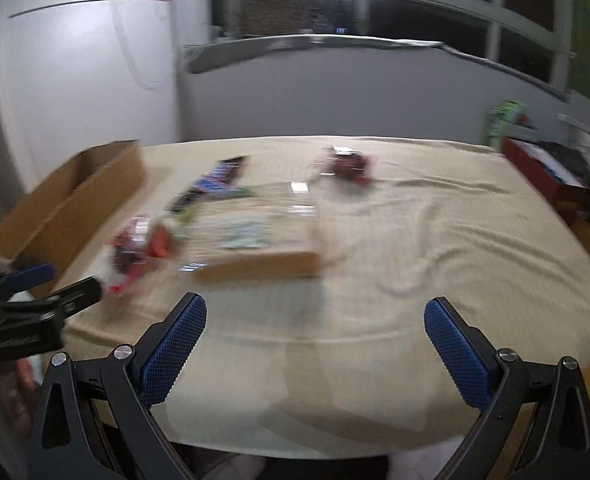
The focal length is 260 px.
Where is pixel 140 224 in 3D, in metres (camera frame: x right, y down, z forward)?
(-0.161, -0.013, 0.241)

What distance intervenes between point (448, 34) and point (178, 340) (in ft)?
5.81

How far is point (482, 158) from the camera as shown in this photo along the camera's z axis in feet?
1.24

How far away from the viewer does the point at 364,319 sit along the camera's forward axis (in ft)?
0.57

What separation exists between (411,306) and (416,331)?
2.2cm

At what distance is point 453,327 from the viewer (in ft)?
0.26

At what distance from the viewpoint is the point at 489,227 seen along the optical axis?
0.24 meters

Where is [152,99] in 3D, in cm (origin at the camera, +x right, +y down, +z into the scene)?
(-41.2, -38.6, 58.9)

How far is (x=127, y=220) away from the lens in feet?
0.94

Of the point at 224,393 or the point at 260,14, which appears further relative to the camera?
the point at 260,14

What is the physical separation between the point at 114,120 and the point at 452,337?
695 mm

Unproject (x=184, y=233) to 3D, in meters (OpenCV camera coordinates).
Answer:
(-0.105, -0.005, 0.235)

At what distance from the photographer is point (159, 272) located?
217mm

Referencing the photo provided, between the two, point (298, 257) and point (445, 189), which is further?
point (445, 189)

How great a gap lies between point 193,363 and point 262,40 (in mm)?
829

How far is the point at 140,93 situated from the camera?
53.3cm

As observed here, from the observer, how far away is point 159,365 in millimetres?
70

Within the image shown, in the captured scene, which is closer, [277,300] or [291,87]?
[277,300]

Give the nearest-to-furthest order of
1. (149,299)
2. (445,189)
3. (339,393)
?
1. (339,393)
2. (149,299)
3. (445,189)

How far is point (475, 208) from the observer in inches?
10.54

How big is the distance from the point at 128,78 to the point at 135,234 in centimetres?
53.2

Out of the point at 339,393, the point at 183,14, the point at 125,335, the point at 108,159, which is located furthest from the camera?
the point at 183,14

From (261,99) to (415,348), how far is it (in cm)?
81.3
